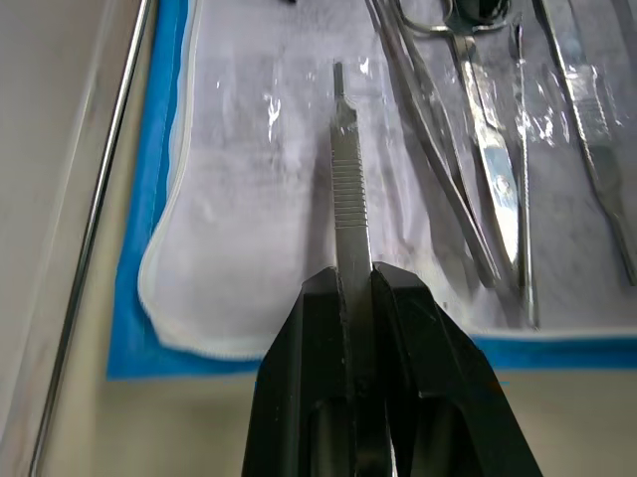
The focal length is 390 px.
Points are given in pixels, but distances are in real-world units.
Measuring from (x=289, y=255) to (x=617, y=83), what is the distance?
4.63 inches

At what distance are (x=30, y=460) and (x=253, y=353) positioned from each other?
7.7 centimetres

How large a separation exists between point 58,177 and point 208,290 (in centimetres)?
6.8

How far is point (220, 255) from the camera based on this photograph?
0.122 metres

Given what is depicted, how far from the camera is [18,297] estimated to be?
130 mm

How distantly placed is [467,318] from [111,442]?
0.110 m

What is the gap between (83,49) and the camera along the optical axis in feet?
0.460

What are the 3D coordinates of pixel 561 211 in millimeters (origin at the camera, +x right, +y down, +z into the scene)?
(73, -9, 118)

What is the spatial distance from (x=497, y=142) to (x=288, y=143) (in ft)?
0.216

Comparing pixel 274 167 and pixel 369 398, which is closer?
pixel 369 398

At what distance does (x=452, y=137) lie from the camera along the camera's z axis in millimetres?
124

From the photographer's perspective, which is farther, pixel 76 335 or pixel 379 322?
pixel 76 335

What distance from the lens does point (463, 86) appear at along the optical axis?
12.7cm

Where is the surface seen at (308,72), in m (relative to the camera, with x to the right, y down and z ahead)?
(-0.003, -0.056, 0.132)

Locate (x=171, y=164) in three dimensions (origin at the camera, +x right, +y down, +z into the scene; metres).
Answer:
(-0.048, -0.025, 0.129)

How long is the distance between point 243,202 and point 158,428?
0.235ft

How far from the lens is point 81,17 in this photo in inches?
5.63

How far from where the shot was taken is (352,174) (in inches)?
4.54

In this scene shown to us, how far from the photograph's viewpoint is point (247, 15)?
13.8 cm

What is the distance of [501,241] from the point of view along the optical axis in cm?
11.7
